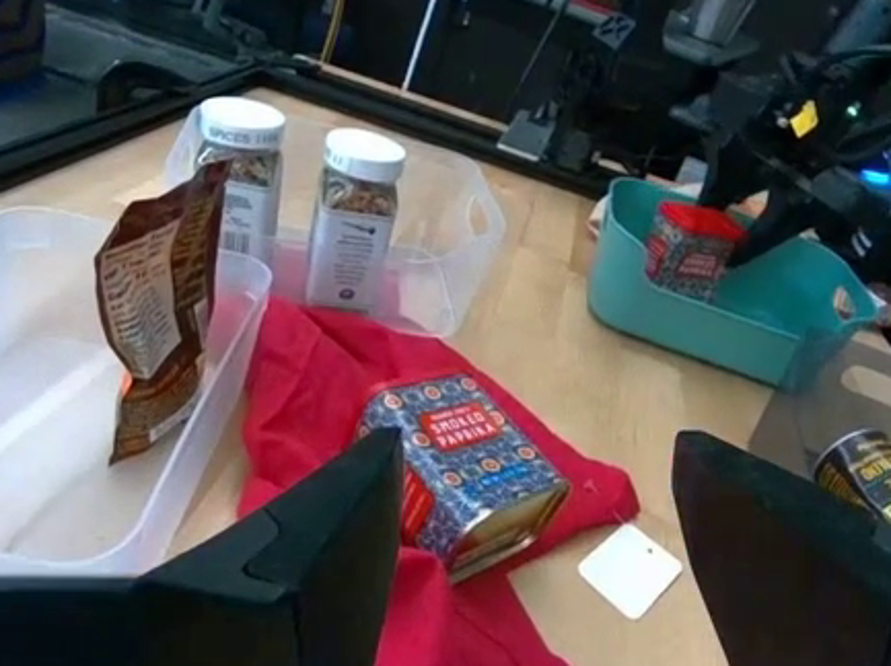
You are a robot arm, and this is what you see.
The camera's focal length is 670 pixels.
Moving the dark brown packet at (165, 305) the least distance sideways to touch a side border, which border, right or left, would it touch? Left.
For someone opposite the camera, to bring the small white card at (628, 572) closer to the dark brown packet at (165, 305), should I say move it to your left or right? Right.
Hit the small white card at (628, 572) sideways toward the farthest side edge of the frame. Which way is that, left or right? Left.
